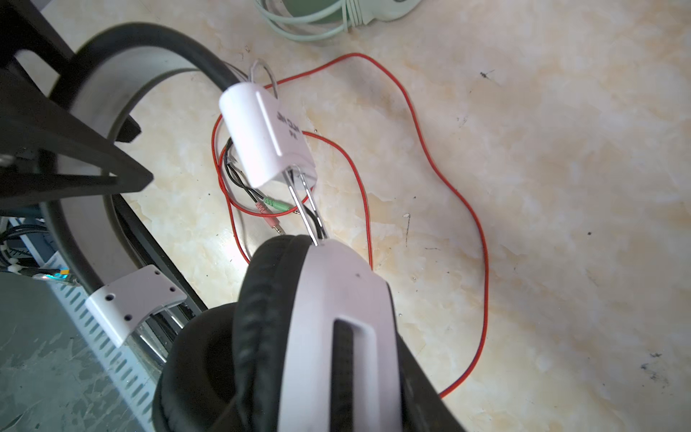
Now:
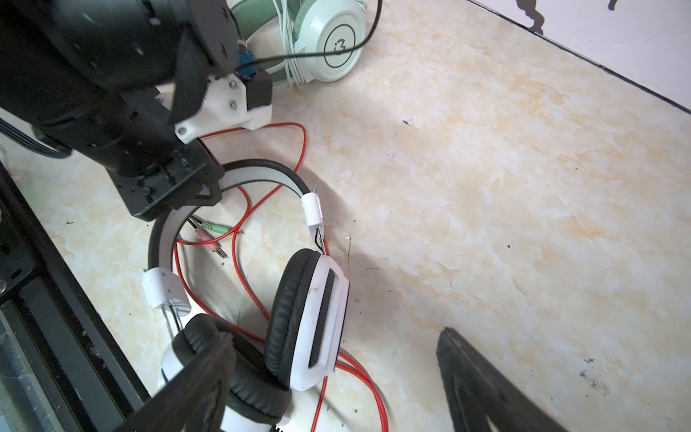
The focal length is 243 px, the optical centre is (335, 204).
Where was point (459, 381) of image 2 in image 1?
on the gripper
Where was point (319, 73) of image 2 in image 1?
[380, 10]
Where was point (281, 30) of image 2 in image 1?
out of view
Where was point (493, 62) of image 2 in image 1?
out of view
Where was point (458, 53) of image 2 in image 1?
out of view
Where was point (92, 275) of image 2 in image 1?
[169, 239]
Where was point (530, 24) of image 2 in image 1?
out of view
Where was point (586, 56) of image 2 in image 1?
out of view
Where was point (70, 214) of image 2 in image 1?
hidden
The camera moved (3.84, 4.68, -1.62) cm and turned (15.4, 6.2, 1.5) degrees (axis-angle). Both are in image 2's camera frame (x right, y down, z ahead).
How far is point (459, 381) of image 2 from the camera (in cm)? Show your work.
Same point in image 1: it moves with the camera, so can't triangulate
Estimated depth ~ 8.1 cm
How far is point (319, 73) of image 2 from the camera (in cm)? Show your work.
Same point in image 1: (380, 10)
Lens distortion: small, but non-square pixels can throw off triangulation
Estimated depth ~ 33.6 cm
